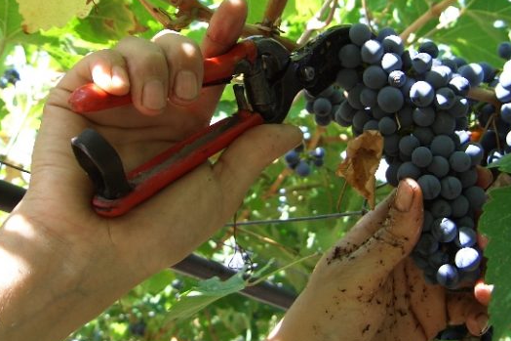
Prompt: What's the length of the vector from the pruning shears at (190, 152) to the grape bunch at (415, 139), in millimetres? Format: JSON
Response: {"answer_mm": 154}

Prompt: I want to know how far the grape bunch at (415, 139) is from the camera. Report lengths in millimetres. Format: JSON
Response: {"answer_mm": 780}

Prompt: Please report the distance between the lens and the pruning shears. Report lengths in millimetres. Format: JSON
Response: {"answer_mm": 733}

Prompt: Depth reading at the spot at (8, 19), in millimetres? Format: JSON
Response: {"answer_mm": 1056}

Prompt: Measure how far the spot at (412, 101) and the spot at (189, 69) are from each other. Report lengths in millimetres. Format: JSON
Response: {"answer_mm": 159}

Prompt: I want to know how far the spot at (189, 69) is from the camera. Report lengths in millimetres. Format: JSON
Response: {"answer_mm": 706}

